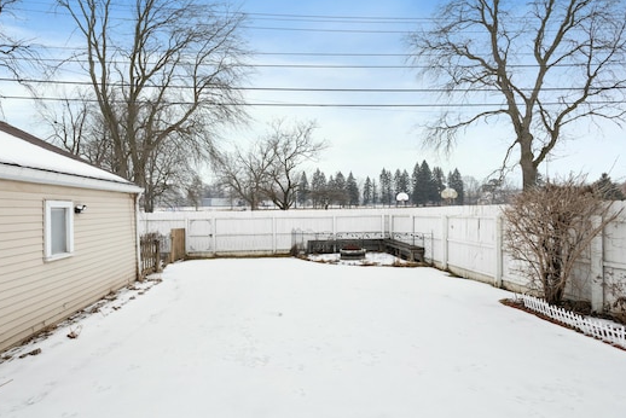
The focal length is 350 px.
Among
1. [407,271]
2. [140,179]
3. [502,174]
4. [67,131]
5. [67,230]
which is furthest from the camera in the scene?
[67,131]

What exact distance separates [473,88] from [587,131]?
3818 mm

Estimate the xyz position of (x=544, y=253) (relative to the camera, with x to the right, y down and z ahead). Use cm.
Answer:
(393, 74, 628)

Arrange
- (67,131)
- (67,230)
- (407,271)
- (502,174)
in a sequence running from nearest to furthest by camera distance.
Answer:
(67,230)
(407,271)
(502,174)
(67,131)

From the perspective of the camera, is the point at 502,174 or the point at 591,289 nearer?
the point at 591,289

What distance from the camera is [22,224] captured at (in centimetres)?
481

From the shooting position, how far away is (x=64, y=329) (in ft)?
17.3

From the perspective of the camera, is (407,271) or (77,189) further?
(407,271)

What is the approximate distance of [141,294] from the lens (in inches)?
307

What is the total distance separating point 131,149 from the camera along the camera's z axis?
1496cm

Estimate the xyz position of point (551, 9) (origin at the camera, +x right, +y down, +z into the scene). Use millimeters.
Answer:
(7833, -6626, 11883)

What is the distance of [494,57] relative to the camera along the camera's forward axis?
1298 cm

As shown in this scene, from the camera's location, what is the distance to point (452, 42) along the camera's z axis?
1304cm

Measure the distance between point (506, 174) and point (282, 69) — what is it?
880 centimetres

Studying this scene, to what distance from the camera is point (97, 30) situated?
14.5 metres

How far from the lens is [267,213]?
47.2ft

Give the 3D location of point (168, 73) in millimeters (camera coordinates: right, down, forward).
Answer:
(-6618, -6207, 15457)

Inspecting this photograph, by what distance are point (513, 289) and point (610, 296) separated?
7.66ft

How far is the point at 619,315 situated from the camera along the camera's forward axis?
5.42 meters

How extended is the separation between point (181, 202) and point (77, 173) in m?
30.1

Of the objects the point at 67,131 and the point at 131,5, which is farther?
the point at 67,131

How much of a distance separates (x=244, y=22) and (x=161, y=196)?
22120mm

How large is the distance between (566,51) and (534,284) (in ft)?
31.2
